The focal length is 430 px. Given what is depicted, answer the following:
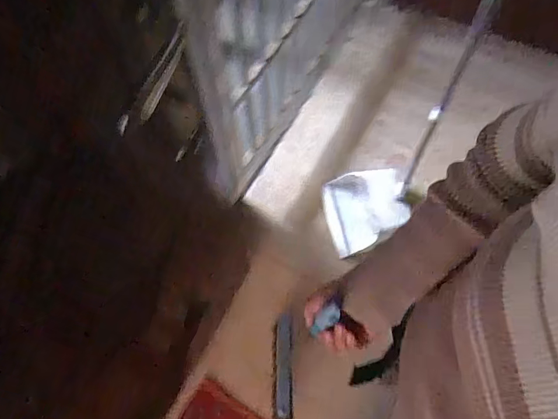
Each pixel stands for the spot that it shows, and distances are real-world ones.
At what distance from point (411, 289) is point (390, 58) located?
120.7 cm

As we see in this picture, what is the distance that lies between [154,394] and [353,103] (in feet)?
3.78

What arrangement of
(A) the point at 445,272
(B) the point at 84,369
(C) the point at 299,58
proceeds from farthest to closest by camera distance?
(C) the point at 299,58
(B) the point at 84,369
(A) the point at 445,272

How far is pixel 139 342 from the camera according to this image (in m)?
1.12

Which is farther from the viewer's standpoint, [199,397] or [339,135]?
[339,135]

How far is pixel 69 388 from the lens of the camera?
1047mm

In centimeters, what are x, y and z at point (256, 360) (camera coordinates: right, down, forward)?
(-6.4, 41.2, 120.9)

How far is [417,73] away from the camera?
1.62 meters

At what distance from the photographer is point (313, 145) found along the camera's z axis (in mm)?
1601

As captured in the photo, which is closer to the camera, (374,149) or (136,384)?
(136,384)

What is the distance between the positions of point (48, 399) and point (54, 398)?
1.3cm

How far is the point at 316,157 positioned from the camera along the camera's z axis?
64.98 inches

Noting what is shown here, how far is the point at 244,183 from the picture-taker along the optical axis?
1.58 m

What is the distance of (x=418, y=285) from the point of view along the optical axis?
18.64 inches

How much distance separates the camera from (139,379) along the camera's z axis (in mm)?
1111

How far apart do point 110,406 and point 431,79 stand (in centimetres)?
152.8

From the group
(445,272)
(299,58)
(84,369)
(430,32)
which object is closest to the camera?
(445,272)

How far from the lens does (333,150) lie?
1665mm

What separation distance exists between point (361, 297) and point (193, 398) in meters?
0.81

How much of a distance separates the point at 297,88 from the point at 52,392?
1.08 meters

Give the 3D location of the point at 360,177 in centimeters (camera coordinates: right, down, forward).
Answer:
(25.5, -10.6, 140.5)

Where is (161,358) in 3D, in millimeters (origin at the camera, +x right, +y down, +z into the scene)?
(-309, 390, 1135)

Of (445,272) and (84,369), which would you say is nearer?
(445,272)
